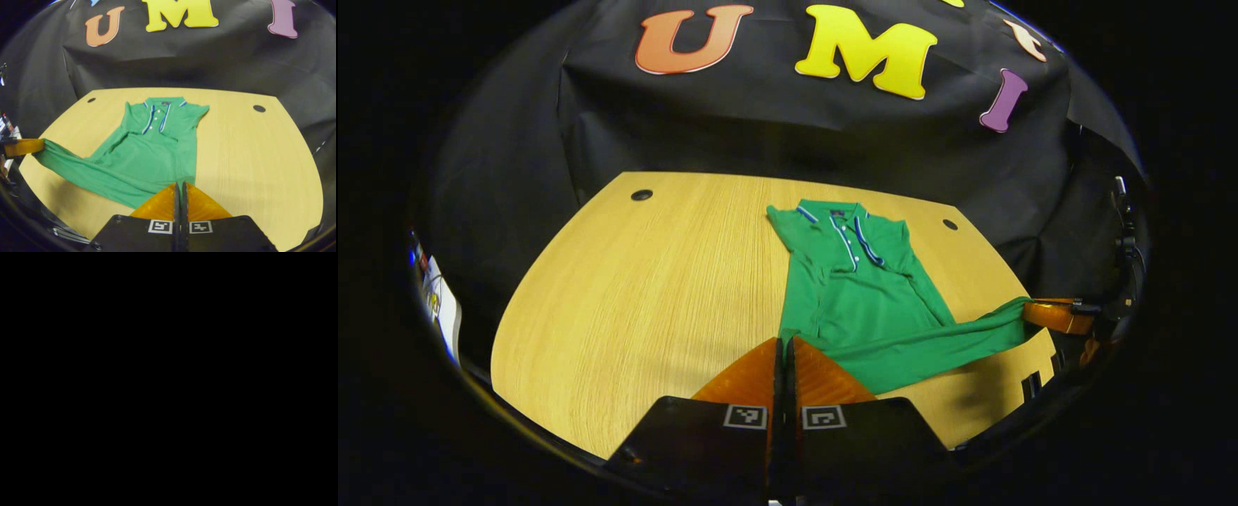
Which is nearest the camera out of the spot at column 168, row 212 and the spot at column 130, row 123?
That would be the spot at column 168, row 212.

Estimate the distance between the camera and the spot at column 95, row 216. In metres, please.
Roughly 0.188 m.

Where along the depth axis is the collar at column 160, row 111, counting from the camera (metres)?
0.470 m from the camera.

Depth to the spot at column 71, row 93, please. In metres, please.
It's about 0.856 m away.

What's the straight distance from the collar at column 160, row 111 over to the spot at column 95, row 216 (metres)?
I'd say 0.400 m.

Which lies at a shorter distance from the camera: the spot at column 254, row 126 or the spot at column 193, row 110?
The spot at column 254, row 126 is closer.

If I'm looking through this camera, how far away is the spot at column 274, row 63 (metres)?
0.393 m or so.

